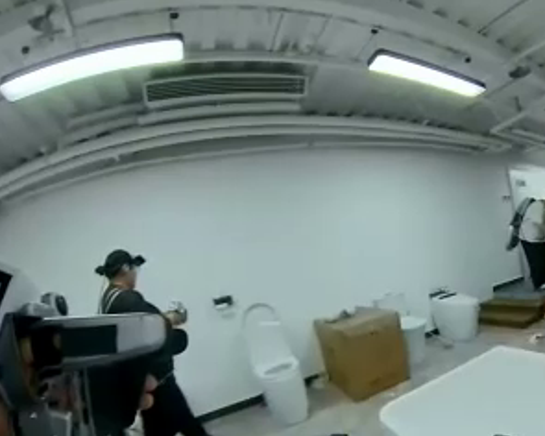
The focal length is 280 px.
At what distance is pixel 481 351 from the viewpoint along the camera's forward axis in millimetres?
1943

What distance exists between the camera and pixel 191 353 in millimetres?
2648

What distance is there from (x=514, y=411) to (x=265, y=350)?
2.155 metres

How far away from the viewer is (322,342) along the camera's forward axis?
259.6 centimetres

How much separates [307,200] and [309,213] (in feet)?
0.465

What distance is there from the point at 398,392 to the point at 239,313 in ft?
5.522

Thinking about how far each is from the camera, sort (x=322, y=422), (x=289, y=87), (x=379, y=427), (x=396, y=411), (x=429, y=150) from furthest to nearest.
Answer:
(x=429, y=150)
(x=289, y=87)
(x=322, y=422)
(x=379, y=427)
(x=396, y=411)

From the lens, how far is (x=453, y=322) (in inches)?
99.14

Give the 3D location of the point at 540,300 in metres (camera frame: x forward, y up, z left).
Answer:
(2.237, -0.840, -3.188)

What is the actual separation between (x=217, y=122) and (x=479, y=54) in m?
2.252

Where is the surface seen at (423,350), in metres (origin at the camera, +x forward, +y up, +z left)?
(2.260, -1.284, -1.417)

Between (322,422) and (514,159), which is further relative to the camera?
(514,159)

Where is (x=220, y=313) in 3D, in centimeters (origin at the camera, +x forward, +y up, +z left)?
(277.1, -87.1, 53.3)

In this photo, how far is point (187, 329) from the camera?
8.869 feet

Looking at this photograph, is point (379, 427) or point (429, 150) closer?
point (379, 427)

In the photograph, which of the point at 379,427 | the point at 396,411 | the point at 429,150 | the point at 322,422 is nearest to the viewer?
the point at 396,411

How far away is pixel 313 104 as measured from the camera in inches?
125.46

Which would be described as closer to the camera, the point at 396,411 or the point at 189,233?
the point at 396,411

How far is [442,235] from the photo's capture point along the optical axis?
3250 mm

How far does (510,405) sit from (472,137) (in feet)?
11.819

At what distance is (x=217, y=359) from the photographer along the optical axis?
2650 mm

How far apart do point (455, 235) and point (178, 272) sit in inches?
132.11

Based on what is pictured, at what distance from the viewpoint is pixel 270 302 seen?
111.61 inches
